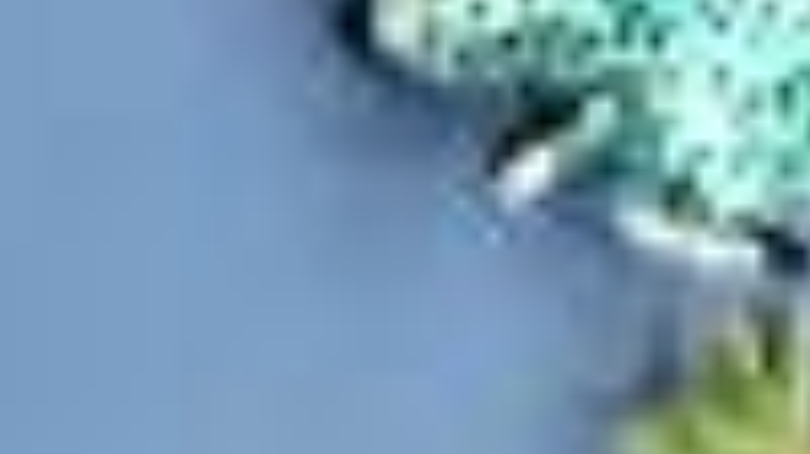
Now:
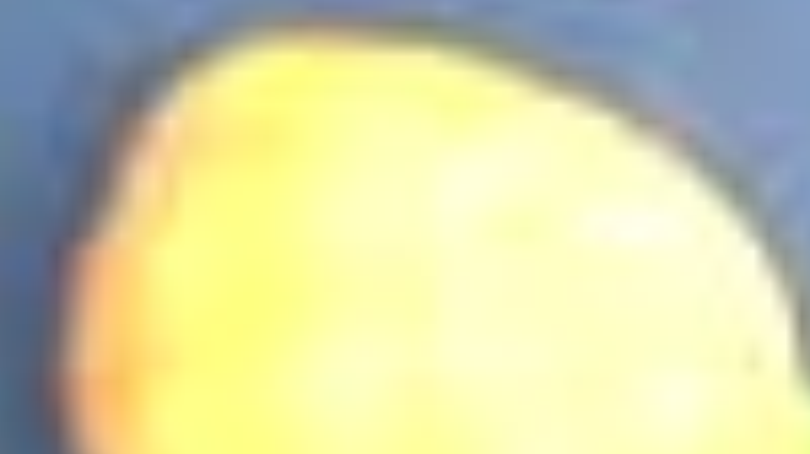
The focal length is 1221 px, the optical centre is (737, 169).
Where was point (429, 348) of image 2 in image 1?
out of view
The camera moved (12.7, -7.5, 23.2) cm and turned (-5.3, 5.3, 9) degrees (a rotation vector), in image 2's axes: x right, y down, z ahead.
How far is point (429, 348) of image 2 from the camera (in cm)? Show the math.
Match in image 1: out of view, so can't triangulate
Depth by eye ≈ 13.4 cm
